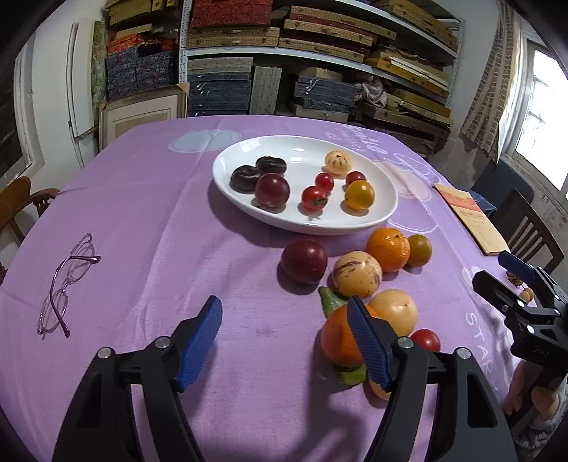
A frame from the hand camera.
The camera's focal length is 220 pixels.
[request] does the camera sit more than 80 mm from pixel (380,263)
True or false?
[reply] True
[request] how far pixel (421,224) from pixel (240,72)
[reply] About 1301 mm
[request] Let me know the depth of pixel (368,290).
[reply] About 172 mm
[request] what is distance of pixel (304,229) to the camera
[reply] About 207 mm
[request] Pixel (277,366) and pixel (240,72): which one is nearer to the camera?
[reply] Pixel (277,366)
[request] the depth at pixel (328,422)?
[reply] About 113 mm
